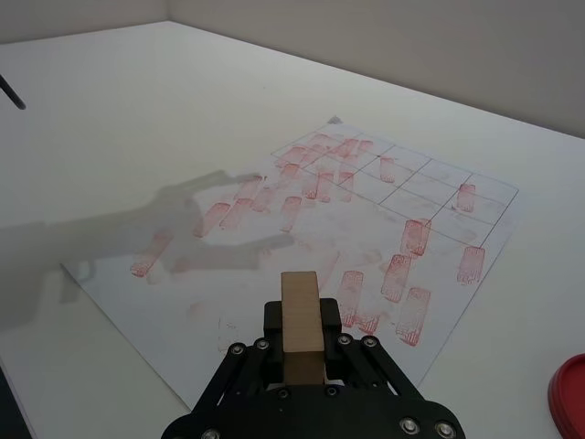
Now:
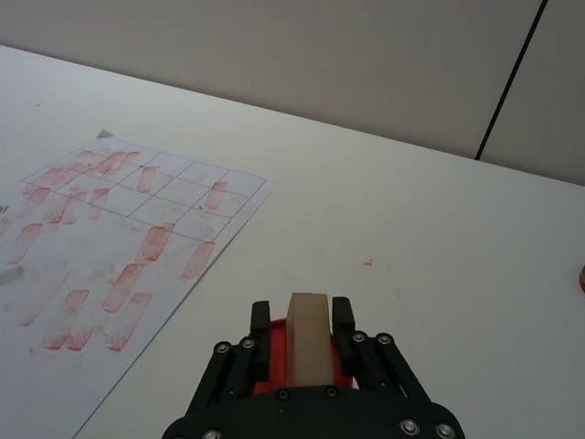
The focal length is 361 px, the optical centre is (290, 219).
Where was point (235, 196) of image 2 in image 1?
[489, 201]
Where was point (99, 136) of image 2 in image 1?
[329, 122]
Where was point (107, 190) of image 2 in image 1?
[352, 175]
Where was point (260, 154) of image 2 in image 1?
[504, 160]
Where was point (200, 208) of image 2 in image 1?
[453, 208]
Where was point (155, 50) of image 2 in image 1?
[377, 44]
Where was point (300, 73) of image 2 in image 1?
[556, 75]
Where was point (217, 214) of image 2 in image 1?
[475, 218]
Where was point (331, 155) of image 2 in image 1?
out of view
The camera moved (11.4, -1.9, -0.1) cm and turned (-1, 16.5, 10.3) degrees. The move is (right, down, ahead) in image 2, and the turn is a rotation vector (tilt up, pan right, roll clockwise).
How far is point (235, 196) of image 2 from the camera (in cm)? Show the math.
In image 1: (489, 201)
Lens distortion: small
With the camera's turn undone = (489, 201) rotated by (1, -16.5, -10.3) degrees = (364, 174)
Shift in x = 364 - 235 = 129 px
Pixels from centre = 364 - 290 = 74 px
Depth = (focal length · move right - pixels from centre · move ahead) / shift = (361 · 11.4 - 74 · (-0.1)) / 129 = (4115.4 - (-7.4)) / 129 = 4122.8 / 129 = 32.0 cm
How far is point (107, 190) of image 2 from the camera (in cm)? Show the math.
In image 1: (352, 175)
Lens distortion: small
With the camera's turn undone = (352, 175) rotated by (1, -16.5, -10.3) degrees = (238, 168)
Shift in x = 238 - 107 = 131 px
Pixels from centre = 238 - 290 = -52 px
Depth = (focal length · move right - pixels from centre · move ahead) / shift = (361 · 11.4 - (-52) · (-0.1)) / 131 = (4115.4 - 5.2) / 131 = 4110.2 / 131 = 31.4 cm
